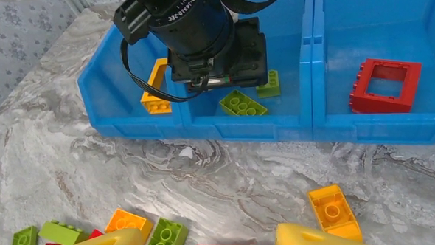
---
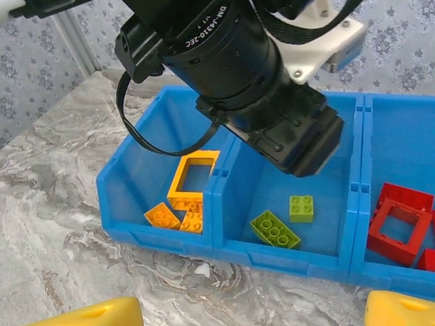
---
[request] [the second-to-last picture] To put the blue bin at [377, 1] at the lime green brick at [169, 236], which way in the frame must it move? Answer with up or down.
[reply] down
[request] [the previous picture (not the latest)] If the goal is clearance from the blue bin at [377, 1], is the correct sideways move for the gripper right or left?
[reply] left
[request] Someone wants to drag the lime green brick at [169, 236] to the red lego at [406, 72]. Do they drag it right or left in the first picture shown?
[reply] right
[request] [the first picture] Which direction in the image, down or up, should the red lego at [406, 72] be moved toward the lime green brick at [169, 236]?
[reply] down
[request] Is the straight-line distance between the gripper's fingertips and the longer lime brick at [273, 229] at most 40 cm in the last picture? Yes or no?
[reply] Yes
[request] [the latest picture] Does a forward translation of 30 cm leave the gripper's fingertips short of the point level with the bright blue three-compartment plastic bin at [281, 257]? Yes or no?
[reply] No
